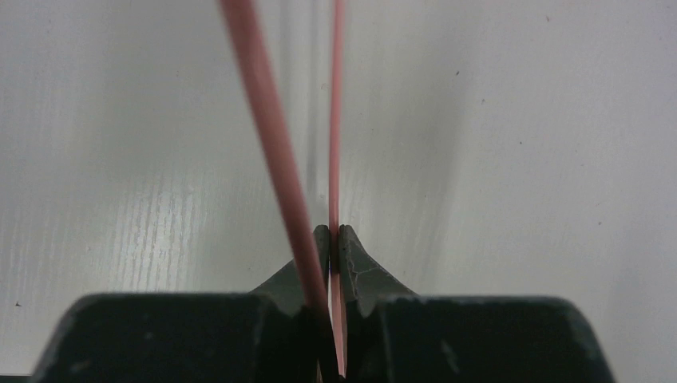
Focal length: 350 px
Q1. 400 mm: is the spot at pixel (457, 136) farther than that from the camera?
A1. no

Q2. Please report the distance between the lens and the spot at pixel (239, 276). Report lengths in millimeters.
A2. 167 mm

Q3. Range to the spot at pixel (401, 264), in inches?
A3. 7.2 in

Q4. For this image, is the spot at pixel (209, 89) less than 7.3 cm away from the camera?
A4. no

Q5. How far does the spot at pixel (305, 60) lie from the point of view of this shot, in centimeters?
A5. 16.1 cm

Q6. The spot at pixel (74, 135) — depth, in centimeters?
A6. 14.5 cm

